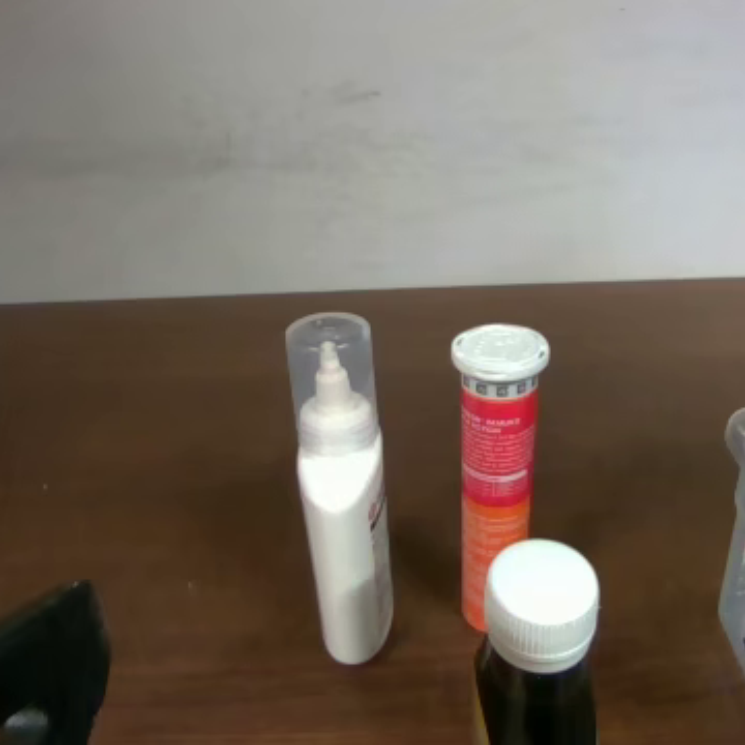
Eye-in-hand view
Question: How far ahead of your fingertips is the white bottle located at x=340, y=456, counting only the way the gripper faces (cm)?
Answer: 13.5 centimetres

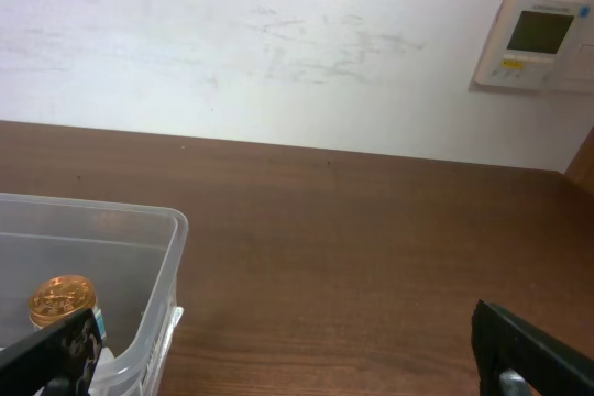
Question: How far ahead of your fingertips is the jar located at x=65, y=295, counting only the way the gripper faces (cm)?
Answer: 11.6 centimetres

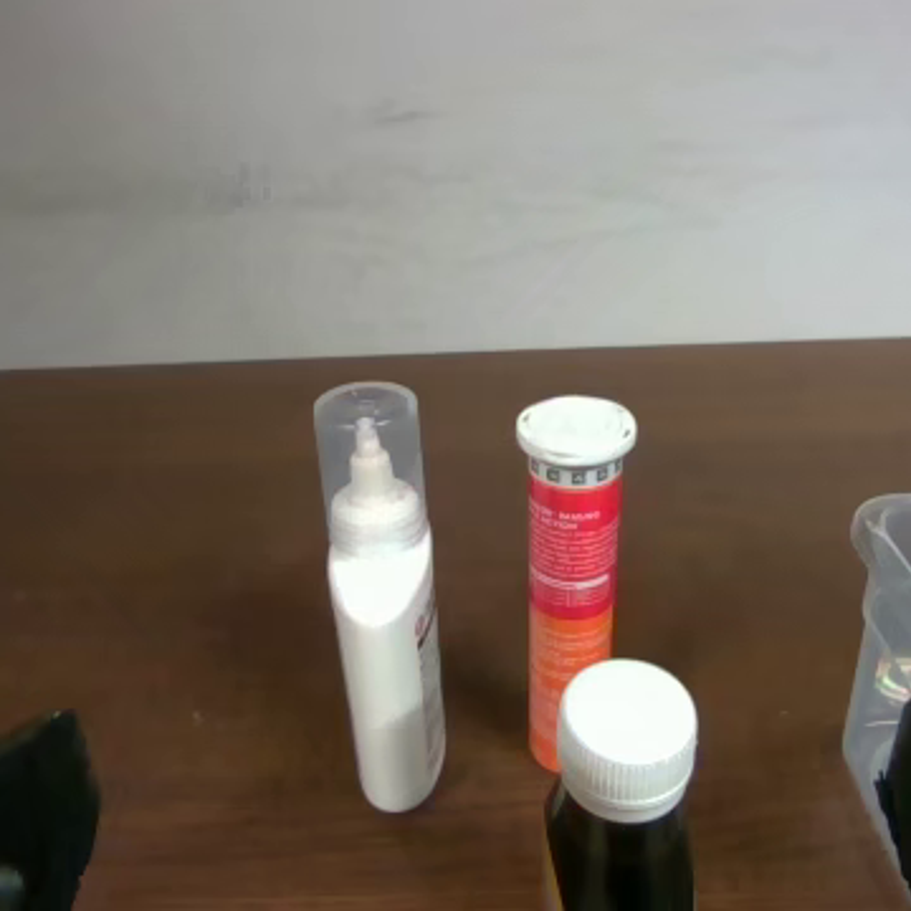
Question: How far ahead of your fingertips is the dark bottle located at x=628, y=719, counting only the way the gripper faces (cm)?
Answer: 6.2 centimetres

